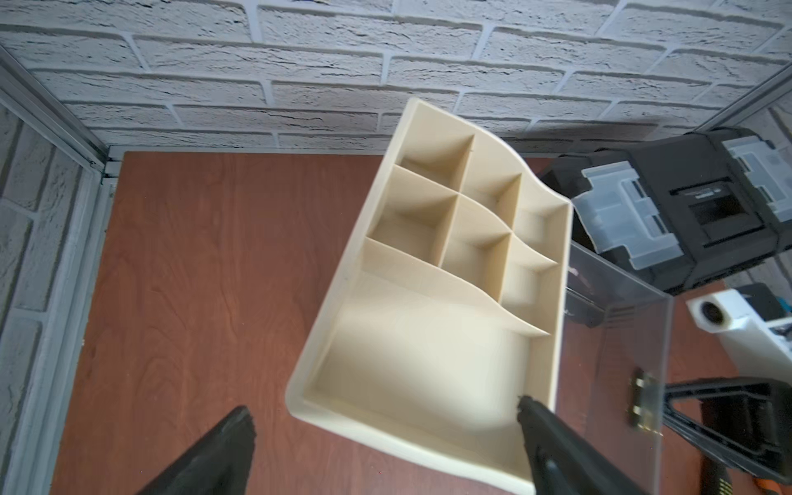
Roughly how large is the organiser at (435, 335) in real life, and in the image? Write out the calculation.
Actual size ≈ 21.1 cm
Edges: (402, 458), (525, 165)
Size in the image = sqrt((525 - 402)^2 + (458 - 165)^2) = 318 px
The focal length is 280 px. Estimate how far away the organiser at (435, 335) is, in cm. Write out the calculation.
Depth = focal length * actual size / size in the image = 280 * 21.1 / 318 = 18.6 cm
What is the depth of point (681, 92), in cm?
51.9
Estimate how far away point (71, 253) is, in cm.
42.4
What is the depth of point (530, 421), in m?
0.088
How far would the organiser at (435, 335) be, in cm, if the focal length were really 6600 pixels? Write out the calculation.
Depth = focal length * actual size / size in the image = 6600 * 21.1 / 318 = 437.9 cm
